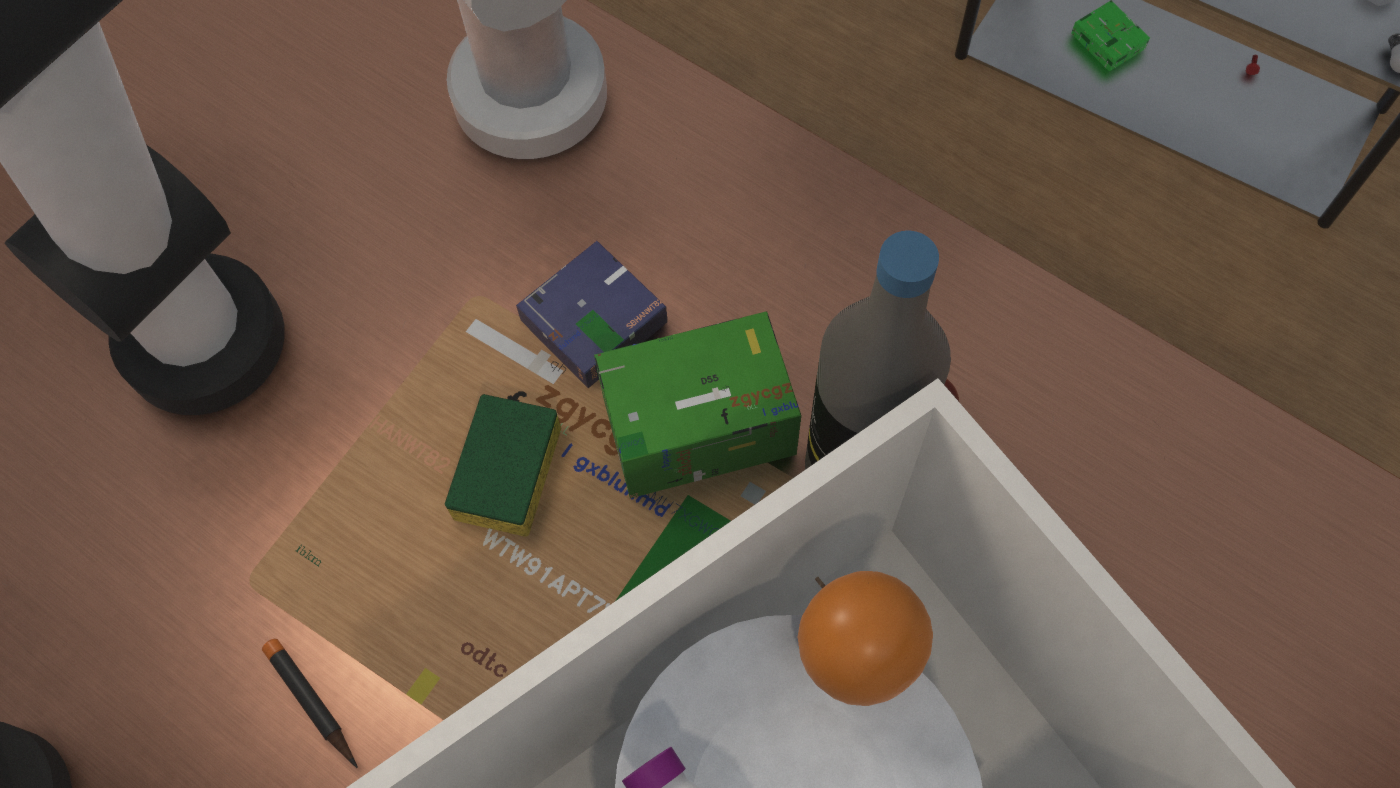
Judging from the image, how far is the box @ (591, 311) from pixel (248, 223)?
A) 5.7 inches B) 11.5 inches
B) 11.5 inches

Measured from the camera, is the sponge @ (503, 465) farther than pixel (1166, 227)?
A) Yes B) No
B) No

Does the bottle @ (879, 347) sit beyond the 50 inches mark from the camera?
A) No B) Yes
A) No

